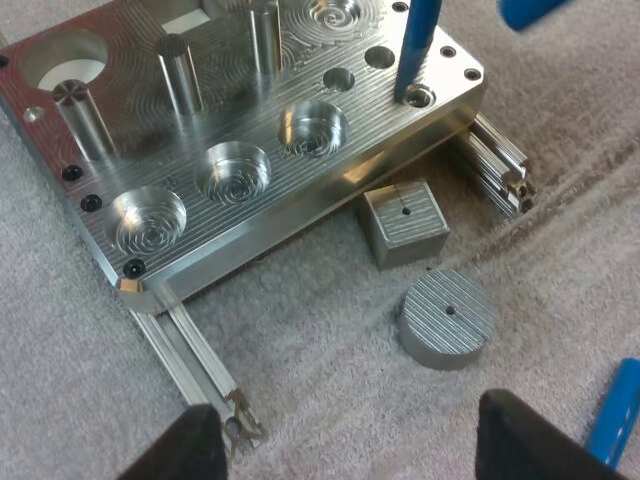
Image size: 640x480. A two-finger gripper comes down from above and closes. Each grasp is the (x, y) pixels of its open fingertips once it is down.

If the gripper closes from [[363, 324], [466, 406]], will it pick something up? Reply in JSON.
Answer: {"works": false, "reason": "slips"}

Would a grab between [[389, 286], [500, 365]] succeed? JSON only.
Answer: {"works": true}

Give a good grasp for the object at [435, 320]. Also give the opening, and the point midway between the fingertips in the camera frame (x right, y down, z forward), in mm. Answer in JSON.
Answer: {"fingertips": [[386, 295], [500, 357]], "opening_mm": 71, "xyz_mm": [61, 42, 343]}

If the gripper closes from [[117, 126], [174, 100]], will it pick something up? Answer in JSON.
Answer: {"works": false, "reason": "finger_hits_object"}

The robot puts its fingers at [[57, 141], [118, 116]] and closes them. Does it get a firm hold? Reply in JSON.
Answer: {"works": true}

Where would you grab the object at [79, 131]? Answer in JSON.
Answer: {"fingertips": [[52, 146], [125, 117]]}

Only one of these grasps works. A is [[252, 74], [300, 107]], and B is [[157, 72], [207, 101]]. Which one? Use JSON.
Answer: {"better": "B", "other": "misses"}

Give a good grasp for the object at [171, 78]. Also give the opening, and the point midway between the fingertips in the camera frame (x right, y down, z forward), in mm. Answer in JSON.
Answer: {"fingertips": [[147, 95], [217, 80]], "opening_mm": 38, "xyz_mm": [-82, -89, 333]}

